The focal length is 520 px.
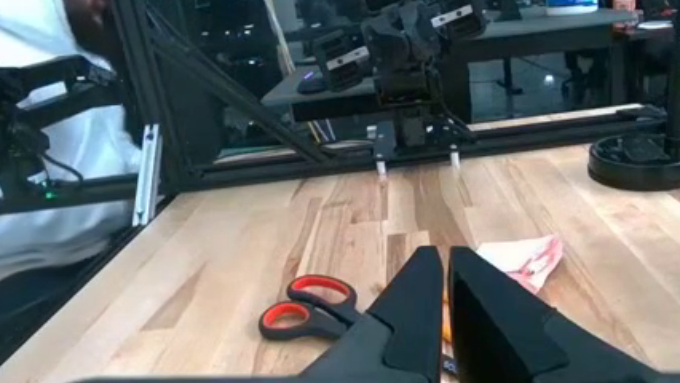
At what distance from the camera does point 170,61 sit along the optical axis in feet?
2.349

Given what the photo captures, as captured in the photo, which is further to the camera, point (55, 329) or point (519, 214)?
point (519, 214)

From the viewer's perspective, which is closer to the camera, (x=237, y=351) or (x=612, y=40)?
(x=237, y=351)

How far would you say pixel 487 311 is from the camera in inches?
2.86

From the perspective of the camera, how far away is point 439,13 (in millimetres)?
570

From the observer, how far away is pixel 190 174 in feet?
2.583

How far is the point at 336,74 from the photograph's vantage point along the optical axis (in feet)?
1.890

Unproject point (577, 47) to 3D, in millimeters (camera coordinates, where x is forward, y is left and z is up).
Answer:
(1005, -486, 297)

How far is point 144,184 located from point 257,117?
0.175m

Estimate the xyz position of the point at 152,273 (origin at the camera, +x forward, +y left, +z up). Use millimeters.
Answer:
(558, 189, -84)

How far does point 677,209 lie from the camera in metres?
0.478

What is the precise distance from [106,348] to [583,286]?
387 mm

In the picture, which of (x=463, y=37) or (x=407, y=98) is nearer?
(x=463, y=37)

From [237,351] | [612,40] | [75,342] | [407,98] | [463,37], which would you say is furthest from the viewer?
[612,40]

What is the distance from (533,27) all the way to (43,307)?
97.4 centimetres

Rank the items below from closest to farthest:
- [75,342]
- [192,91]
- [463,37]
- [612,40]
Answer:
1. [75,342]
2. [463,37]
3. [192,91]
4. [612,40]

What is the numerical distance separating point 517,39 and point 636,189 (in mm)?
586

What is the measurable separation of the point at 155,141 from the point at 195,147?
0.224ft

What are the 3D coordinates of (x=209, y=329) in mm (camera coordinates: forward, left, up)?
(441, 104, -113)

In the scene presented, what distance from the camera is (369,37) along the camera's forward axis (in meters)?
0.553

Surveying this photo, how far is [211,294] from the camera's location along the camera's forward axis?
0.495 m

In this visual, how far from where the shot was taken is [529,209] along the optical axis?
538mm

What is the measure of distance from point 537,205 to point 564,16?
0.737m
